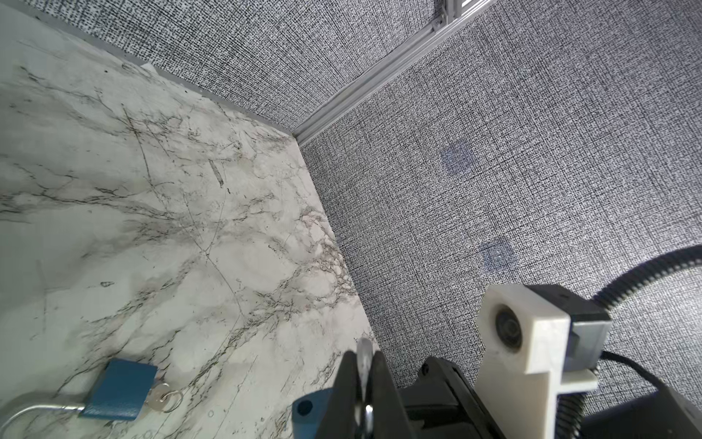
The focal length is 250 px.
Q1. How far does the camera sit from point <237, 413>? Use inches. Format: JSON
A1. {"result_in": 10.7}

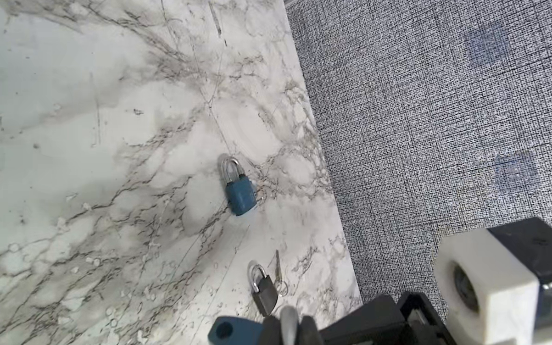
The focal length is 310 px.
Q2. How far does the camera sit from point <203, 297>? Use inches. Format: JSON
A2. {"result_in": 11.5}

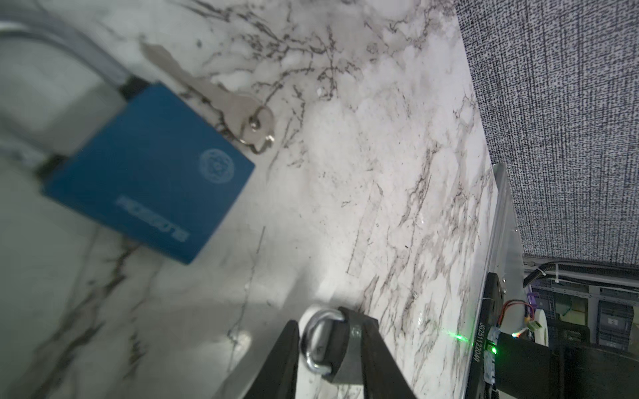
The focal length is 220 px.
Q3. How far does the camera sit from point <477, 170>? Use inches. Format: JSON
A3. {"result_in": 12.0}

